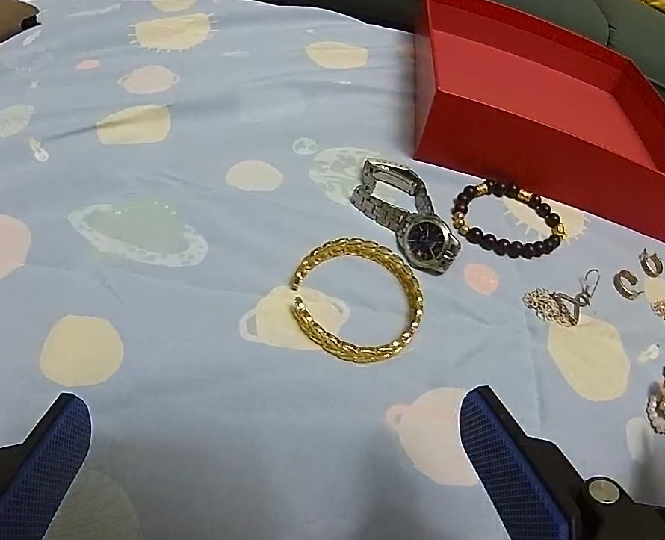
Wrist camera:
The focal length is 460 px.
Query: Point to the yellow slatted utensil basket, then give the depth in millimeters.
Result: No yellow slatted utensil basket in view, so I can't say.
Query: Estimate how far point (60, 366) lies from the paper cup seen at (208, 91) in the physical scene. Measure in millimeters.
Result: This photo doesn't show any paper cup.
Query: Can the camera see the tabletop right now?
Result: yes
